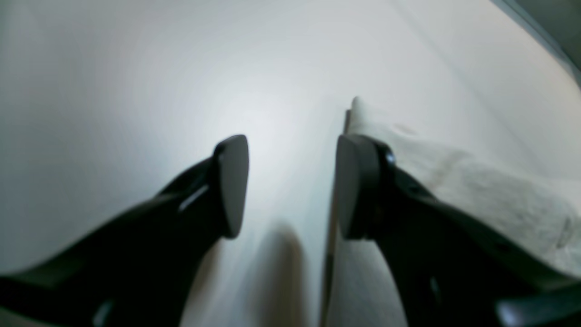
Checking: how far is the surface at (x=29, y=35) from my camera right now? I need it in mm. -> Approximately 134 millimeters.
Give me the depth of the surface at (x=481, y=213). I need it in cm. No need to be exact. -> It's 19 centimeters away.
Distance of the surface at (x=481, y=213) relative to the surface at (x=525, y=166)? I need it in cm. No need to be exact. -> My estimate is 14 centimeters.
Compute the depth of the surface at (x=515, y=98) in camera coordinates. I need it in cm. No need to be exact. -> Roughly 32 centimeters.
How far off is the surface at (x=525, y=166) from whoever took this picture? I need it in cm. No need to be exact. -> Depth: 26 centimeters.
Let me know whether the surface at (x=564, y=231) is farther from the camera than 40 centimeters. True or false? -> False.
